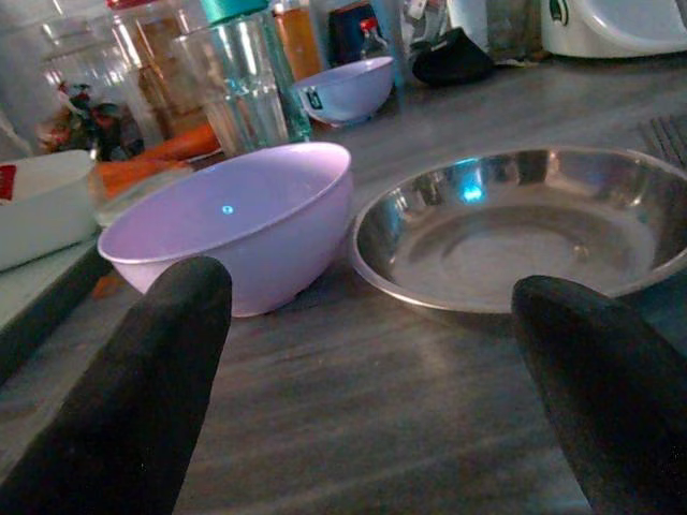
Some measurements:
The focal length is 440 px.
Is the spot at pixel (x=649, y=397) further away from the camera than the spot at pixel (x=219, y=299)? Write 1 for yes and 0 for no. Answer: 0
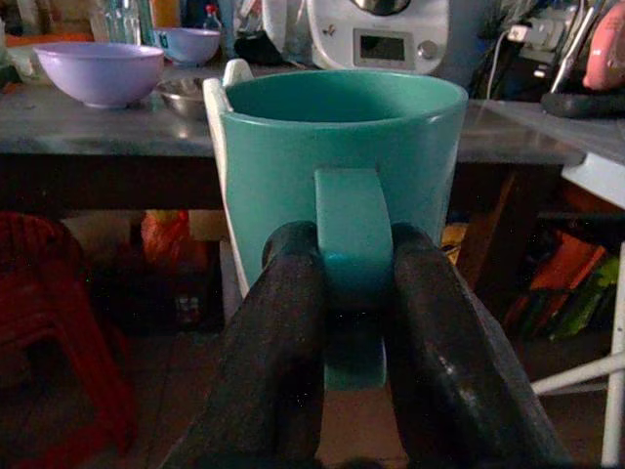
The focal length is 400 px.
Is the spot at pixel (x=74, y=265) further away from the camera than the spot at pixel (x=415, y=137)? Write 1 for yes and 0 for no. Answer: 1
